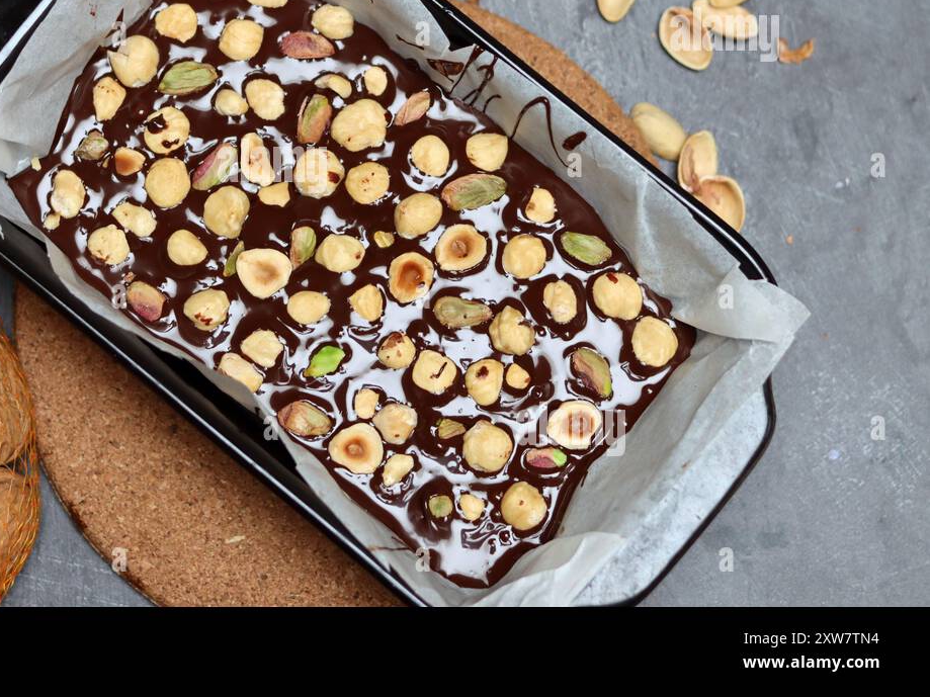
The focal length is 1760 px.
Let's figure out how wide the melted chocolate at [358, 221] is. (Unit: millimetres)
106
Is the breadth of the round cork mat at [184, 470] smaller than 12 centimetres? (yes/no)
No
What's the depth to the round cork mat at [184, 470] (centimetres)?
49.3
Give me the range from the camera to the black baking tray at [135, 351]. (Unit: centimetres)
44.6
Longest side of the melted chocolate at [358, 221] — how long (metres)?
0.166
